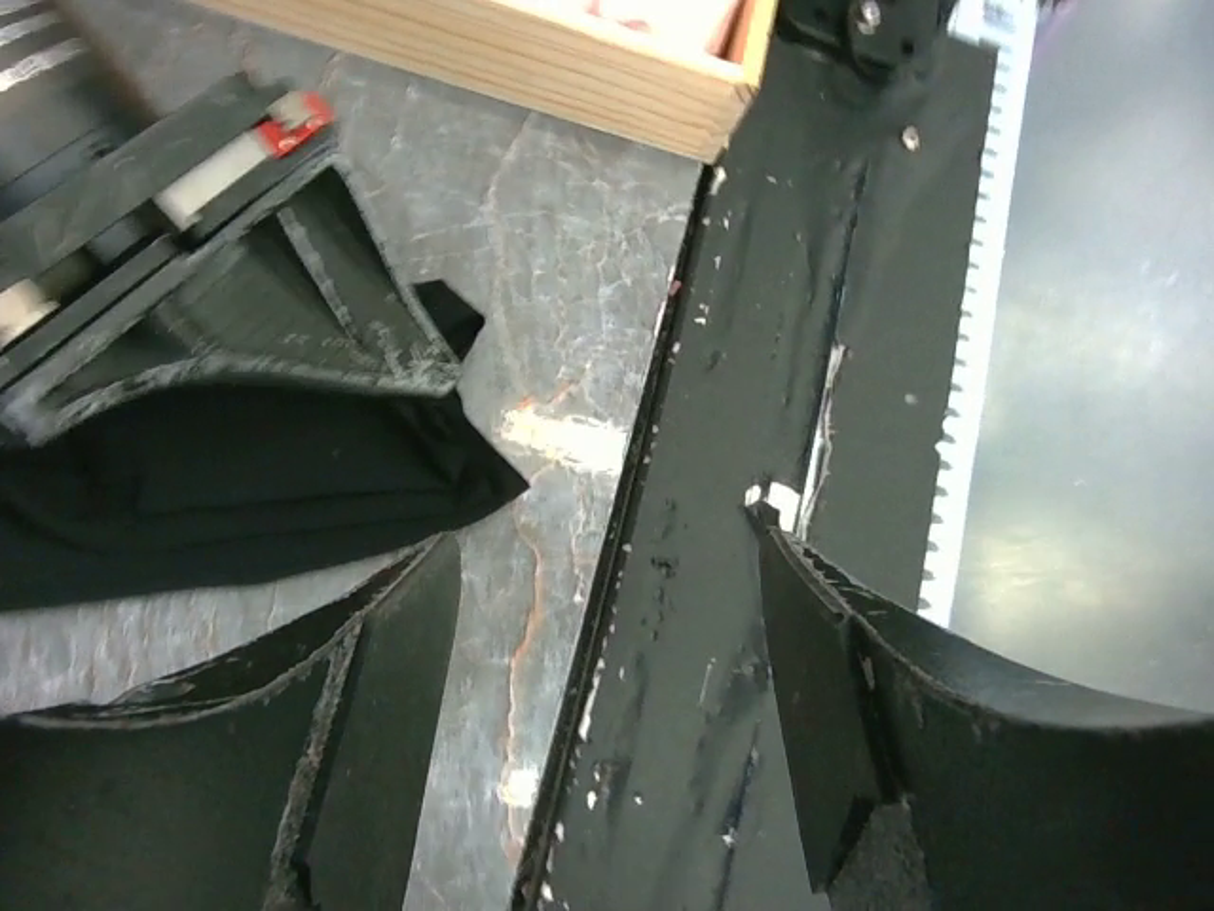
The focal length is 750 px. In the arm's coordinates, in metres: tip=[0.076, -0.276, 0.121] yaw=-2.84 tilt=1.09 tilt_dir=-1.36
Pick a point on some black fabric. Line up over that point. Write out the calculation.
Black fabric: pixel (203, 484)
Where the gripper would land: (556, 578)
Error right in the picture ≈ -0.114 m
Error up in the picture ≈ 0.028 m
Picture right, in the arm's axes = (cos(yaw), sin(yaw)) = (cos(-2.84), sin(-2.84)) = (-0.955, -0.297)
Picture up, in the arm's axes = (-sin(yaw), cos(yaw)) = (0.297, -0.955)
Move = error right · picture right + error up · picture up = -0.114 · (-0.955, -0.297) + 0.028 · (0.297, -0.955) = (0.117, 0.007) m
Target = tip + move = (0.076, -0.276) + (0.117, 0.007) = (0.193, -0.269) m
Length of the move = √(0.117² + 0.007²) = 0.117 m
Lined up already (within 0.02 m)? 0.117 ≥ 0.02, so no
